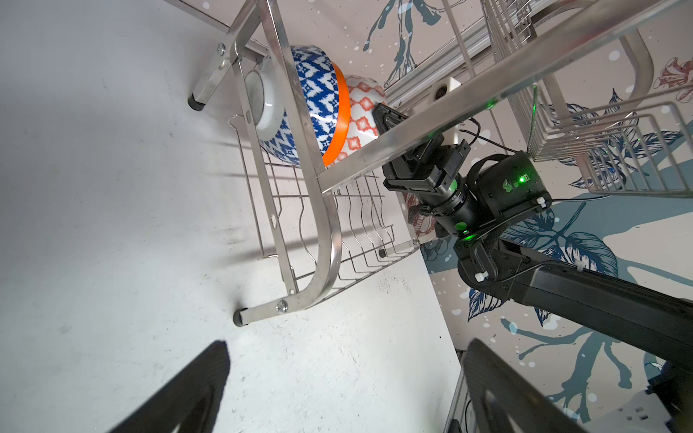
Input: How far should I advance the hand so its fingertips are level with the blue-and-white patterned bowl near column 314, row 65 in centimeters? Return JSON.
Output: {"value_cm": 18.5}
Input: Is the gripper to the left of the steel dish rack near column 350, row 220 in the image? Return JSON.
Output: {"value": true}
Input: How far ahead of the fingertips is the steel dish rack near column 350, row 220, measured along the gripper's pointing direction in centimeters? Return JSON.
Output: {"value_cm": 33.0}
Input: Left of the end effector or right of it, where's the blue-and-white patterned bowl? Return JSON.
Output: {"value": "left"}
